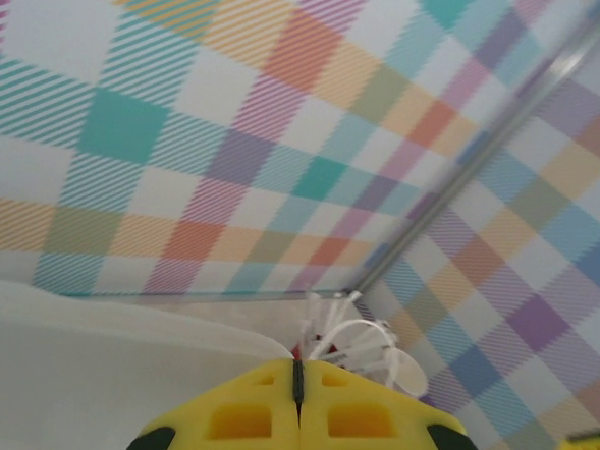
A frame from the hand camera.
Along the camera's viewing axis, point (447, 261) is 96.4 cm out.
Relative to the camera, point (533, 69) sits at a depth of 80.5 cm.
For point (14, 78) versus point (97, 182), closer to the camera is point (14, 78).
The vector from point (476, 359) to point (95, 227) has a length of 81.8 cm.
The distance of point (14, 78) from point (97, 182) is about 15.5 cm.
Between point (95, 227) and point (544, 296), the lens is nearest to point (95, 227).
